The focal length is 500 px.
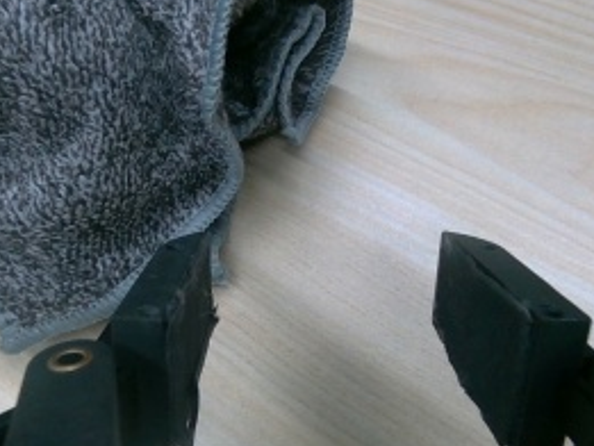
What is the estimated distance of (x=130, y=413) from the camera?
2.73 inches

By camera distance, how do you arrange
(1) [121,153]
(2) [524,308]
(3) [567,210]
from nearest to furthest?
(2) [524,308] → (1) [121,153] → (3) [567,210]

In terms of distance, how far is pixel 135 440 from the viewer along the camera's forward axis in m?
0.069

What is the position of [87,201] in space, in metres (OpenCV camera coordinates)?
(-0.053, -0.005, 0.123)

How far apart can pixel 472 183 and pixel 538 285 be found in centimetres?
8.3

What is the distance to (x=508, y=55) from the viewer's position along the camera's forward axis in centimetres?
18.0

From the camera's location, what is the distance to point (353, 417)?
0.127m

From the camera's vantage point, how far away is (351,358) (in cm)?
13.4

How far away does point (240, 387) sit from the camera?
0.433 ft

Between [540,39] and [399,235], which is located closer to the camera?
[399,235]

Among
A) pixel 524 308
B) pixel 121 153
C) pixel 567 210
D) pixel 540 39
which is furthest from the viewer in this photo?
pixel 540 39

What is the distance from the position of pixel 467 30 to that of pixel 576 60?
0.128 feet

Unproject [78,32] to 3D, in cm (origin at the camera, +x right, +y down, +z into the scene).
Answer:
(-5.4, -4.7, 12.1)

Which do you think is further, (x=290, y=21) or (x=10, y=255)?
(x=290, y=21)

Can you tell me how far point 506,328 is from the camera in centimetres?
7.5

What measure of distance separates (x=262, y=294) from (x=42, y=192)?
65 millimetres

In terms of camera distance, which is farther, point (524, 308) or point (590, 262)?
point (590, 262)

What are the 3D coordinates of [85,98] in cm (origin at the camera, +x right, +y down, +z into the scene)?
(-5.3, -3.1, 12.2)

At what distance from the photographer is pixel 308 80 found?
0.169m

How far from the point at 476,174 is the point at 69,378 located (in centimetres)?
13.4

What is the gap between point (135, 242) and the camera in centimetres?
12.2

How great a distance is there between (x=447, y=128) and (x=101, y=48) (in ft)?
0.357
